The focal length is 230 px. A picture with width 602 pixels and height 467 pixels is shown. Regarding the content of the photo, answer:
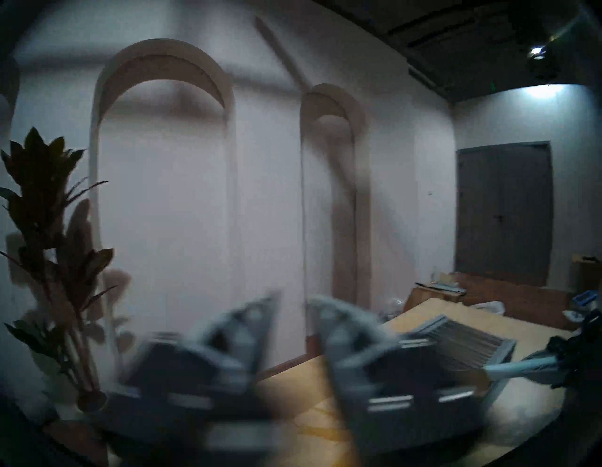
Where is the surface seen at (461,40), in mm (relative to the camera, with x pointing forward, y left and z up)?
(3360, -3167, 3665)

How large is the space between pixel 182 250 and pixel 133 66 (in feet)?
3.97

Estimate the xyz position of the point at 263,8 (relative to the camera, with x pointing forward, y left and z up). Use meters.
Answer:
(1.415, 0.240, 1.649)

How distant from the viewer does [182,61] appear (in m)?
1.33

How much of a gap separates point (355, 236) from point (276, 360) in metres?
1.35

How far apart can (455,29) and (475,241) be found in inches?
130.57

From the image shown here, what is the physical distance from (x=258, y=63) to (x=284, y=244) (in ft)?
4.14

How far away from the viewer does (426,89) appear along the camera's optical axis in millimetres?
3147

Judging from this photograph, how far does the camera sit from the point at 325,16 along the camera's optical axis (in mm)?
1738

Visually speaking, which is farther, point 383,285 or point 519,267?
point 519,267

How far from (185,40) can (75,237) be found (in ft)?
4.11

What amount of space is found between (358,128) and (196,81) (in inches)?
58.38

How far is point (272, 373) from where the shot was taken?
5.109ft

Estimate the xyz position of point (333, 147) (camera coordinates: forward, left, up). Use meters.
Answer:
(2.096, -0.355, 0.787)

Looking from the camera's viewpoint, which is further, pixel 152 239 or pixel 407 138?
pixel 407 138

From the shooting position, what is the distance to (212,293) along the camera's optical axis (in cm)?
156.0

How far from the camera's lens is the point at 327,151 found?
206.1 centimetres

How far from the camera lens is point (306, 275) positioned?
2001mm

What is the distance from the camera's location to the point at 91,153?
101.5 centimetres

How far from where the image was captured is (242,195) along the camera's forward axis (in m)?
1.44

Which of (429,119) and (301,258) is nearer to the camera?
(301,258)

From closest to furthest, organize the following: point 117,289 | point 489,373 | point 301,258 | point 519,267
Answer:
point 489,373 < point 117,289 < point 301,258 < point 519,267

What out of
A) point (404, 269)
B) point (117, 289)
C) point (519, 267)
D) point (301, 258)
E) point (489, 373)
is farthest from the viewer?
point (519, 267)
